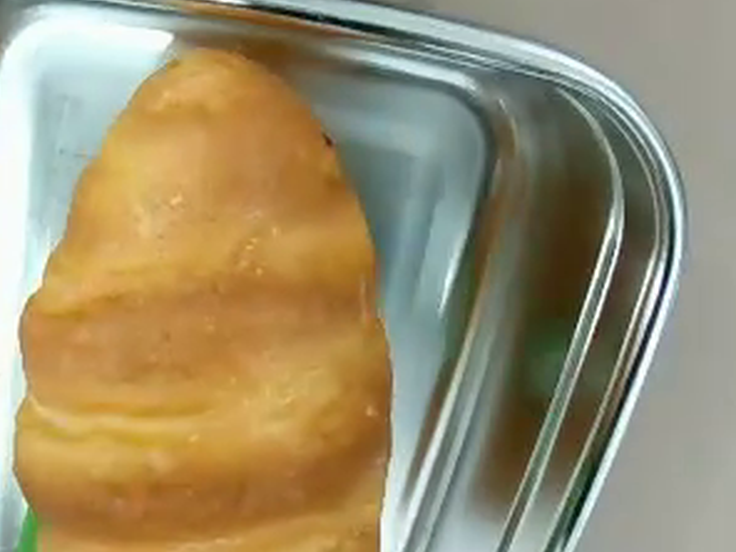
[request] From where the camera is, is the spot at pixel 699,545 the more distant one compared to the bread at 205,346?
[reply] yes
[request] I'm trying to figure out if the spot at pixel 670,212 or the spot at pixel 63,543 is closer to the camera. Which? Use a full sentence.
[reply] The nearer to the camera, of the spot at pixel 670,212 and the spot at pixel 63,543, is the spot at pixel 63,543.
[request] Give me the range from the camera to the spot at pixel 279,262. Use a full sentence.
[reply] From the viewpoint of this photo, the spot at pixel 279,262 is 98 millimeters away.
[request] The spot at pixel 279,451: less than 210 millimeters from camera?
[reply] yes
[request] Which one is closer up, the spot at pixel 195,307 or the spot at pixel 31,155? Use a full sentence.
[reply] Between the spot at pixel 31,155 and the spot at pixel 195,307, the nearer to the camera turns out to be the spot at pixel 195,307.
